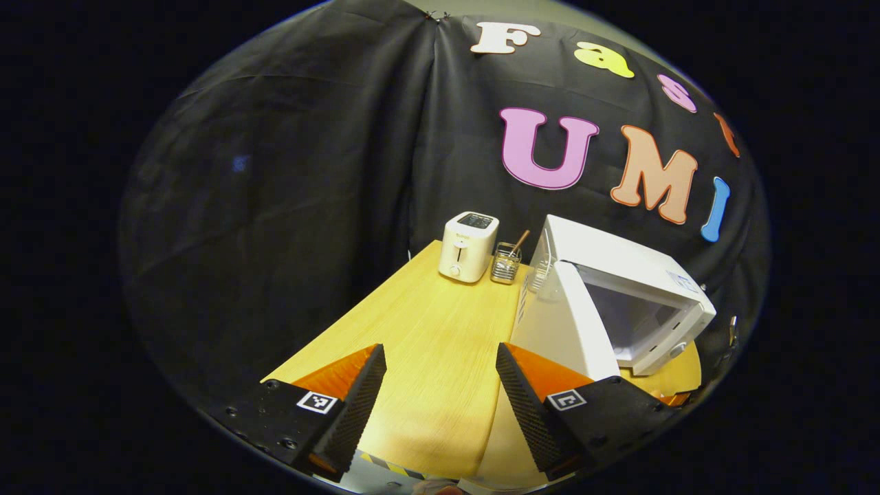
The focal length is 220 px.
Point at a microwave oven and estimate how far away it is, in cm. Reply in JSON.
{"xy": [619, 289], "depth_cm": 23.1}
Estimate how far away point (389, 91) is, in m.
0.529
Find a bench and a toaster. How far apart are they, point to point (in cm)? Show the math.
Bench: pixel (426, 329), depth ≈ 41.7 cm
Toaster: pixel (469, 245), depth ≈ 54.4 cm
Difference across the image ≈ 22.0 cm
Depth difference = 54.4 - 41.7 = 12.7 cm
Distance = √(difference across the image² + depth difference²) = √(22.0² + 12.7²) = 25.4 cm
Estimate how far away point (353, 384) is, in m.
0.084
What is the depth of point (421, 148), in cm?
71.8
